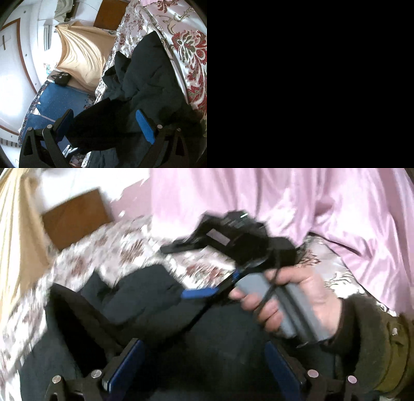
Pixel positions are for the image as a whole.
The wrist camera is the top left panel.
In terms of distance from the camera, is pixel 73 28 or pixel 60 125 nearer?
pixel 60 125

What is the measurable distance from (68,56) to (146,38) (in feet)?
5.99

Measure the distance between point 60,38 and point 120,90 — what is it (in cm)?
186.6

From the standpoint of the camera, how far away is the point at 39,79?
279.5 cm

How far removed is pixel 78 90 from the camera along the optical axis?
160.0 centimetres

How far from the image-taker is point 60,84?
1479 millimetres

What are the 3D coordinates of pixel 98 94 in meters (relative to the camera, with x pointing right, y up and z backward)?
(-0.057, -0.067, -0.813)

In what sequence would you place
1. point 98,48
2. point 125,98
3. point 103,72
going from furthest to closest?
point 98,48
point 103,72
point 125,98

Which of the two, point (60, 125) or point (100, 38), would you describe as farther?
point (100, 38)

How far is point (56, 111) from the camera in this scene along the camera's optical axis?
3.656 ft

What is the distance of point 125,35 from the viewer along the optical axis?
21.08 inches

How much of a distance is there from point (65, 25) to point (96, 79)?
4.528 feet

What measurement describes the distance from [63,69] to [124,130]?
190.9 cm

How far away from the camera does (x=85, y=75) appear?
4.902 ft

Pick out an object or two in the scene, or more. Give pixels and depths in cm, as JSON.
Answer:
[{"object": "garment", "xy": [148, 77], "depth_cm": 16.5}, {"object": "blue carpet", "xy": [60, 98], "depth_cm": 130.4}]

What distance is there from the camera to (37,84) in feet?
9.21

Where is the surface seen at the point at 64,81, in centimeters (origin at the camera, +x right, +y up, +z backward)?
(-81.1, 11.9, -151.2)

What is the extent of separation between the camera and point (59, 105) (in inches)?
47.16
